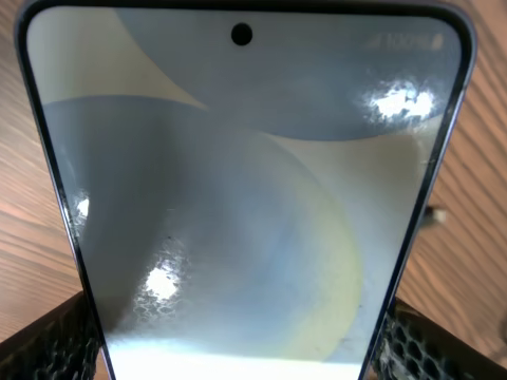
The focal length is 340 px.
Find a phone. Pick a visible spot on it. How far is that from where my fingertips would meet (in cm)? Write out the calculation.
Where the fingertips would meet: at (240, 312), depth ≈ 9.5 cm
Phone: at (246, 119), depth ≈ 6.0 cm
Forward = object depth - fingertip depth = 6.0 - 9.5 = -3.5 cm
Right of the fingertips ≈ 0.1 cm
Down from the fingertips ≈ -4.6 cm
Straight-line distance = √(forward² + right² + down²) = √((-3.5)² + 0.1² + (-4.6)²) = 5.8 cm
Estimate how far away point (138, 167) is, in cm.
6.5
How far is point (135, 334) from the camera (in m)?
0.088
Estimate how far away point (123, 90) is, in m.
0.059
